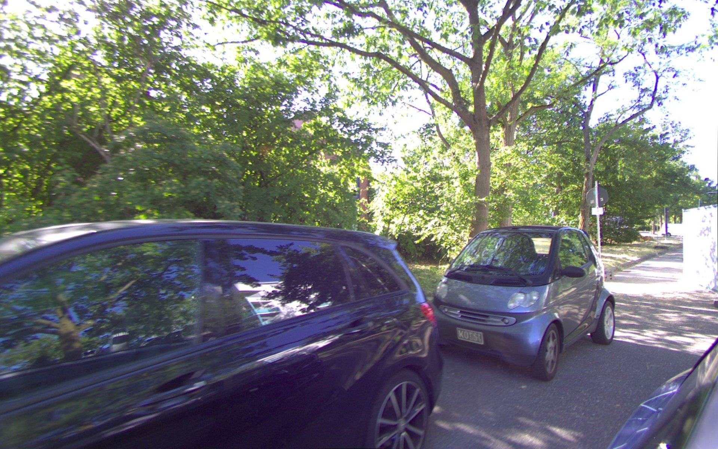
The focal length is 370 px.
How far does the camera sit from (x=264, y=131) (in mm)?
6997

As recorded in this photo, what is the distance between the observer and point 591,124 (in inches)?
861

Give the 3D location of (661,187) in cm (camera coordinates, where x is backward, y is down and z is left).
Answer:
(-2711, -233, -2246)

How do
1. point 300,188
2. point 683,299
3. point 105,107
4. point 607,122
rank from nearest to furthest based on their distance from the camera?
point 105,107
point 300,188
point 683,299
point 607,122

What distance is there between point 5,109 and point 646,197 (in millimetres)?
30846

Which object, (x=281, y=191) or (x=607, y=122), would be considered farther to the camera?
(x=607, y=122)

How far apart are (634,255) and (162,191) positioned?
806 inches

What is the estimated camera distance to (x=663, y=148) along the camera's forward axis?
2604 cm

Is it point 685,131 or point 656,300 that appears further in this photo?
point 685,131

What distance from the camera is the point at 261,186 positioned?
25.4ft

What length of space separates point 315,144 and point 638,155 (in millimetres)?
25963

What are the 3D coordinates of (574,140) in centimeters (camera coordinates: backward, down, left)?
(-2500, -517, -1486)

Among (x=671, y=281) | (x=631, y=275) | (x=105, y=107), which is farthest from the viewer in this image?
(x=631, y=275)

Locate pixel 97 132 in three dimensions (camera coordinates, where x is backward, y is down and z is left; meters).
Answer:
(-4.69, -1.07, 3.25)

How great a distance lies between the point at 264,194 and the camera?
7.21m

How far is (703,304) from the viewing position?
727 cm

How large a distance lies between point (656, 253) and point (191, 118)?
24.7 meters

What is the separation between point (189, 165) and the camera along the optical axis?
4.41 metres

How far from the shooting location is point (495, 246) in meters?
4.71

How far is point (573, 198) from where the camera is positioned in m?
25.4

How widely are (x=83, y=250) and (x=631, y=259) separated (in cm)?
1948

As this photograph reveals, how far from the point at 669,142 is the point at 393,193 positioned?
2682 centimetres

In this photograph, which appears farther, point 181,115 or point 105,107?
point 105,107
